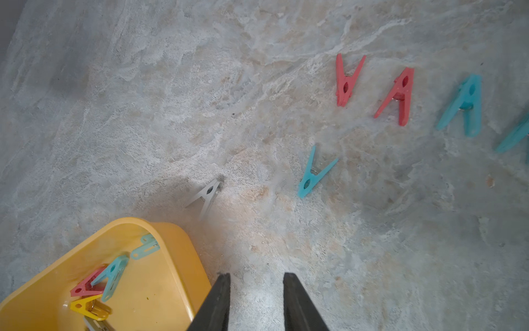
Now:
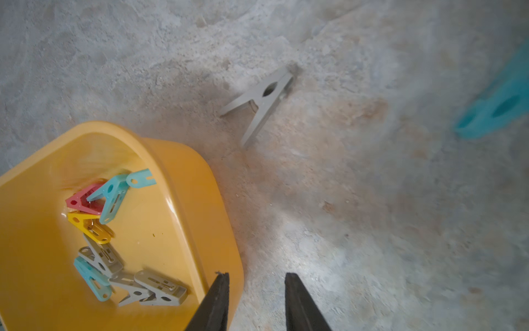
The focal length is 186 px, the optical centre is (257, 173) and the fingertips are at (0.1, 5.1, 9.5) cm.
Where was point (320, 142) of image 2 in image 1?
[242, 211]
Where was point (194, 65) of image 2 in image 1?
[168, 181]
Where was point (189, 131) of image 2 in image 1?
[166, 220]
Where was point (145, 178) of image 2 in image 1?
[144, 250]
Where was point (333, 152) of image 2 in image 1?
[249, 216]
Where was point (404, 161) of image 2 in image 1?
[283, 213]
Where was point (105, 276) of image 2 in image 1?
out of view
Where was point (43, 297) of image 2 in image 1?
out of view
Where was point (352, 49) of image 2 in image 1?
[246, 166]
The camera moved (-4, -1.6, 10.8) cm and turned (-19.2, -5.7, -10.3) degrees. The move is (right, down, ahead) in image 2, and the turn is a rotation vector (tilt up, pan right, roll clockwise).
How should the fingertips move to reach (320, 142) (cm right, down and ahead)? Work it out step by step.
In image 1: (242, 211)
Lens distortion: small
Corrected for the turn = (242, 211) rotated by (19.2, 5.7, 10.3) degrees = (260, 147)
Disparity in x = 260 - 320 = -60 px
Pixels from centre = 260 - 257 = 3 px
Depth = (focal length × move right - pixels from centre × move ahead) / disparity = (186 × (-4) - 3 × 10.8) / (-60) = (-744 - 32.4) / (-60) = -776.4 / (-60) = 12.9 cm
Right of the camera ≈ 4.4 cm
Down from the camera ≈ -2.0 cm
From the fingertips = (right, down, depth) - fingertips = (4.4, -2.0, 12.9) - (0.1, 5.1, 9.5) = (4.3, -7.1, 3.4) cm
If I closed now, would that point be between the fingertips? no
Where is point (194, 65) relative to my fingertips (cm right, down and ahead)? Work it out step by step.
In image 1: (168, 181)
Lens distortion: small, but non-square pixels can throw off triangulation
Depth by eye ≈ 15.1 cm
Right of the camera ≈ -5.2 cm
Down from the camera ≈ -8.2 cm
From the fingertips = (right, down, depth) - fingertips = (-5.2, -8.2, 15.1) - (0.1, 5.1, 9.5) = (-5.3, -13.3, 5.6) cm
If I closed now, would that point be between the fingertips? no
